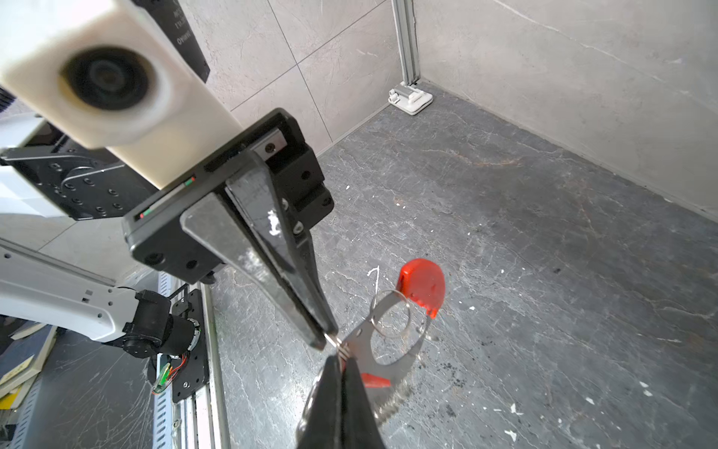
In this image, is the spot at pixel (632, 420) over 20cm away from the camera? Yep
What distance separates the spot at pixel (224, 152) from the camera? 13.1cm
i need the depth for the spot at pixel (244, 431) 38.5cm
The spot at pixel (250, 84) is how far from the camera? 57.0cm
